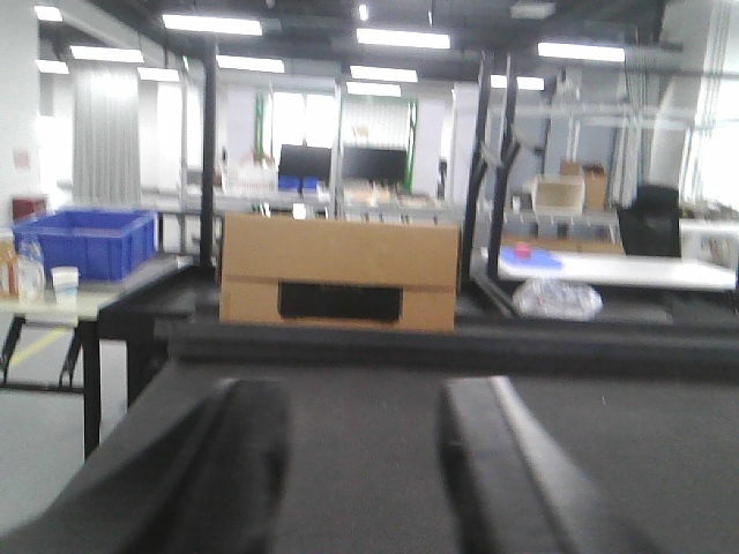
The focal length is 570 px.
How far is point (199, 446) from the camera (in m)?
0.08
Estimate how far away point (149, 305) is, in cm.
155.9
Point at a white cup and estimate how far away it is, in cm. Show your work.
Pixel: (65, 277)
Endpoints: (65, 267), (65, 304)
Apparent span = 304 - 267 = 37 px
Real span ≈ 10.1 cm
Depth = focal length * real span / apparent span = 570 * 10.1 / 37 = 155.6 cm
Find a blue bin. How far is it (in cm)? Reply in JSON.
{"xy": [106, 242], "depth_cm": 166.1}
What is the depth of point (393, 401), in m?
0.97
